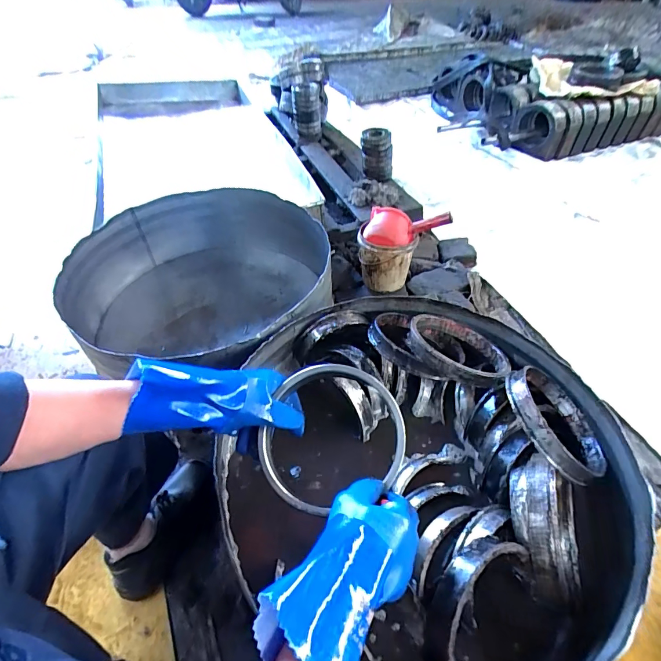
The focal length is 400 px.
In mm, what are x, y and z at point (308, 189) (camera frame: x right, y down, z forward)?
(-79, -516, 1457)

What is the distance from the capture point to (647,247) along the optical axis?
5.168 ft

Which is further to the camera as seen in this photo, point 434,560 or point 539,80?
point 539,80

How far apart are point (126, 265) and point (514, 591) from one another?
1076mm

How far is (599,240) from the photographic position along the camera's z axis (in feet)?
5.21

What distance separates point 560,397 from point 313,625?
0.53 meters

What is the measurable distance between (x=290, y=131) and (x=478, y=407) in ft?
5.38

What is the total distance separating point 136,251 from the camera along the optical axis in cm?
105.7

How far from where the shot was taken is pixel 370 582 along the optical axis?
327 millimetres

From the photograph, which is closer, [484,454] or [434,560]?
[434,560]

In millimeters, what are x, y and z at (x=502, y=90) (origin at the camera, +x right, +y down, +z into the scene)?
(811, -1134, 1880)

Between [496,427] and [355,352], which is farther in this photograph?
[355,352]

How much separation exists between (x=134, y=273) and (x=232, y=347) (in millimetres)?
559

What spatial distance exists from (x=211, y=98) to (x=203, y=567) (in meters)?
2.06

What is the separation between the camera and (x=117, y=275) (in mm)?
1039

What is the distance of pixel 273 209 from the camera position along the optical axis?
1.05 m

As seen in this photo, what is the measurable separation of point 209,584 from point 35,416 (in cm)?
52.3

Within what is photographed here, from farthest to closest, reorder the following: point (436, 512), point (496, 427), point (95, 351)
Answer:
point (95, 351), point (496, 427), point (436, 512)

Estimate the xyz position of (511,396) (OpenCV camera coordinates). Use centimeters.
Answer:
(25.5, 9.3, 56.0)

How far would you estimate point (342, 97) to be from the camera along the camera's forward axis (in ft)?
7.55

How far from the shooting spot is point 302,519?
67.6cm

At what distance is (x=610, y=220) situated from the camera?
1.63 m

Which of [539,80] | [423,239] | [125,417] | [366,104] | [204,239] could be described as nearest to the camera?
[125,417]
